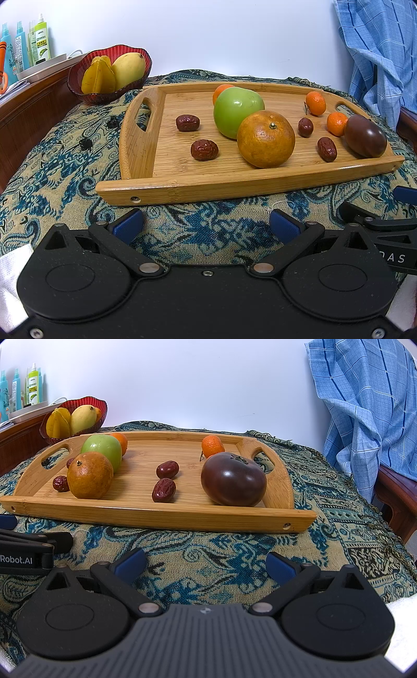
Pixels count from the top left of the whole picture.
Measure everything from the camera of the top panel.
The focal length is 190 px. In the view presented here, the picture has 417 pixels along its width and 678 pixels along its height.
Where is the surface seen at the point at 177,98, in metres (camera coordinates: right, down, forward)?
(-0.053, -0.117, 0.326)

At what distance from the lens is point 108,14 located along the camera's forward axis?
1.483 feet

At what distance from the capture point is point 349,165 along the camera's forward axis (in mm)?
161

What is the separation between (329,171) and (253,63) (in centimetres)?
57.5

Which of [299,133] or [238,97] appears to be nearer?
[238,97]

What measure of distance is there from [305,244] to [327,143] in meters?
0.167

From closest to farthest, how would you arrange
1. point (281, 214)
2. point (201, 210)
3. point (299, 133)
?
point (281, 214), point (201, 210), point (299, 133)

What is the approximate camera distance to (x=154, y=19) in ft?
1.607

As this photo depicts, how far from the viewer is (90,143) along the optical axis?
233mm

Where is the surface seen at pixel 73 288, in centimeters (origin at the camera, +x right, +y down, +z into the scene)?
(-4.2, 3.8, 4.0)

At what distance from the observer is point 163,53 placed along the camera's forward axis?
56.9 cm

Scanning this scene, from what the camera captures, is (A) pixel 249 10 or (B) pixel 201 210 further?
(A) pixel 249 10

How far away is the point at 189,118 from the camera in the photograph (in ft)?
0.743

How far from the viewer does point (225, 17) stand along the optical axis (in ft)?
1.646

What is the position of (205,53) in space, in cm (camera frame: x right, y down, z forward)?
(-0.7, -37.4, 57.8)

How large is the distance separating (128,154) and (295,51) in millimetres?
693

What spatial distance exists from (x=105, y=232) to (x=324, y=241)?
0.104m

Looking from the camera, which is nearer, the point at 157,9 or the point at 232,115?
the point at 232,115

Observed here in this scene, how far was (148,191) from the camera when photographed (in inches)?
5.70

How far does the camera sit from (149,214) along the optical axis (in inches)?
6.11

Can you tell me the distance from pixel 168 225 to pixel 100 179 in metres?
0.095

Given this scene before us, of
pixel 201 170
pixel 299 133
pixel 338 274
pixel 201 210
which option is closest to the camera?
pixel 338 274
